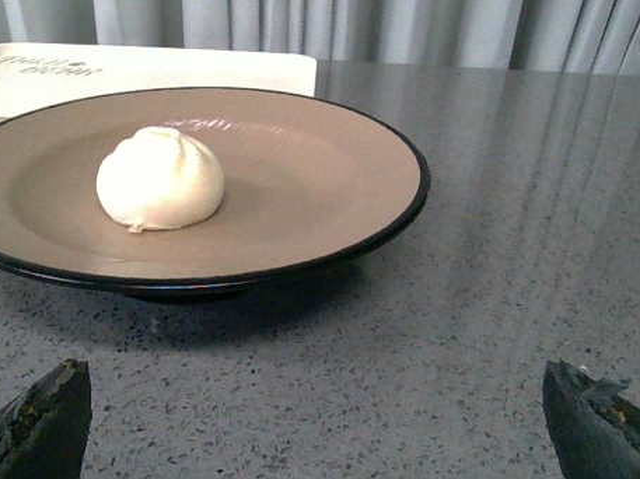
Only counting the approach direction, the plate at [325, 182] is forward of the fingertip plane by 19 centimetres.
From the hand's current position, the plate at [325, 182] is to the right.
